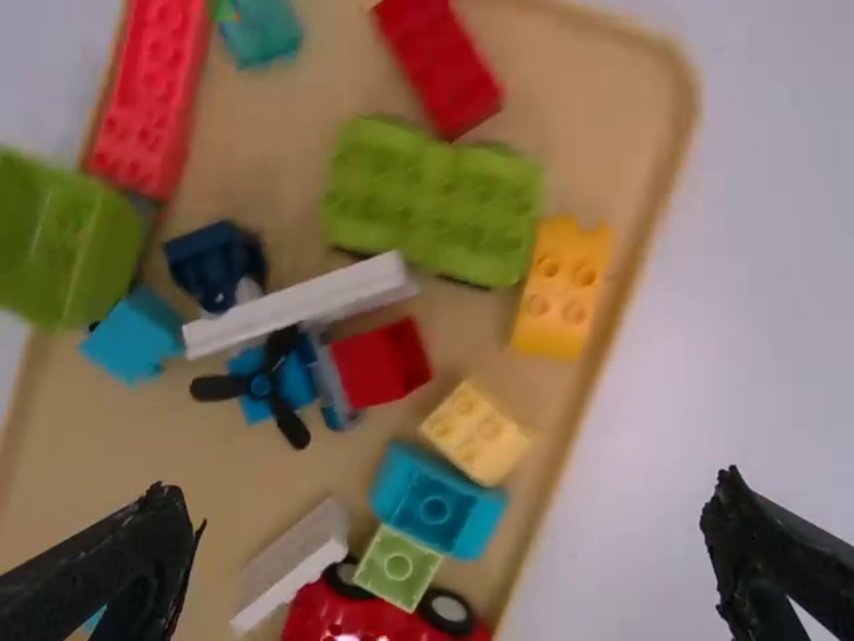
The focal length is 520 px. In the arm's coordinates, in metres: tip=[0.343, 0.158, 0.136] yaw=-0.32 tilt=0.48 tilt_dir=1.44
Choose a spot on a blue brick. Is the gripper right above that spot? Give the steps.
Blue brick: at (439, 501)
Going straight down, the gripper lands at: (471, 403)
Gap right in the image ≈ -0.016 m
Gap up in the image ≈ -0.045 m
Image right, in the arm's axes = (cos(yaw), sin(yaw)) = (cos(-0.32), sin(-0.32)) = (0.949, -0.315)
Image up, in the arm's axes = (-sin(yaw), cos(yaw)) = (0.315, 0.949)
Move = gap right · image right + gap up · image up = -0.016 · (0.949, -0.315) + (-0.045) · (0.315, 0.949) = (-0.029, -0.038) m
Target = tip + move = (0.343, 0.158) + (-0.029, -0.038) = (0.314, 0.120) m
Distance to move = √((-0.029)² + (-0.038)²) = 0.048 m
Lined up (within 0.02 m)? 0.048 ≥ 0.02, so no
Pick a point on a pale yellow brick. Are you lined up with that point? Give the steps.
Pale yellow brick: at (477, 430)
Going straight down, the gripper lands at: (471, 403)
Gap right in the image ≈ 0.002 m
Gap up in the image ≈ -0.012 m
Image right, in the arm's axes = (cos(yaw), sin(yaw)) = (cos(-0.32), sin(-0.32)) = (0.949, -0.315)
Image up, in the arm's axes = (-sin(yaw), cos(yaw)) = (0.315, 0.949)
Move = gap right · image right + gap up · image up = 0.002 · (0.949, -0.315) + (-0.012) · (0.315, 0.949) = (-0.002, -0.012) m
Target = tip + move = (0.343, 0.158) + (-0.002, -0.012) = (0.341, 0.146) m
Distance to move = √((-0.002)² + (-0.012)²) = 0.012 m
Lined up (within 0.02 m)? 0.012 < 0.02, so yes
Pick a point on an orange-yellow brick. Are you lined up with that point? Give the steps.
Orange-yellow brick: at (561, 289)
Going straight down, the gripper lands at: (471, 403)
Gap right in the image ≈ 0.040 m
Gap up in the image ≈ 0.052 m
Image right, in the arm's axes = (cos(yaw), sin(yaw)) = (cos(-0.32), sin(-0.32)) = (0.949, -0.315)
Image up, in the arm's axes = (-sin(yaw), cos(yaw)) = (0.315, 0.949)
Move = gap right · image right + gap up · image up = 0.040 · (0.949, -0.315) + 0.052 · (0.315, 0.949) = (0.054, 0.037) m
Target = tip + move = (0.343, 0.158) + (0.054, 0.037) = (0.397, 0.195) m
Distance to move = √(0.054² + 0.037²) = 0.065 m
Lined up (within 0.02 m)? 0.065 ≥ 0.02, so no
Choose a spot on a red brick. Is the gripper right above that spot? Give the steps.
Red brick: at (441, 68)
Going straight down, the gripper lands at: (471, 403)
Gap right in the image ≈ -0.012 m
Gap up in the image ≈ 0.150 m
Image right, in the arm's axes = (cos(yaw), sin(yaw)) = (cos(-0.32), sin(-0.32)) = (0.949, -0.315)
Image up, in the arm's axes = (-sin(yaw), cos(yaw)) = (0.315, 0.949)
Move = gap right · image right + gap up · image up = -0.012 · (0.949, -0.315) + 0.150 · (0.315, 0.949) = (0.036, 0.146) m
Target = tip + move = (0.343, 0.158) + (0.036, 0.146) = (0.379, 0.304) m
Distance to move = √(0.036² + 0.146²) = 0.150 m
Lined up (within 0.02 m)? 0.150 ≥ 0.02, so no
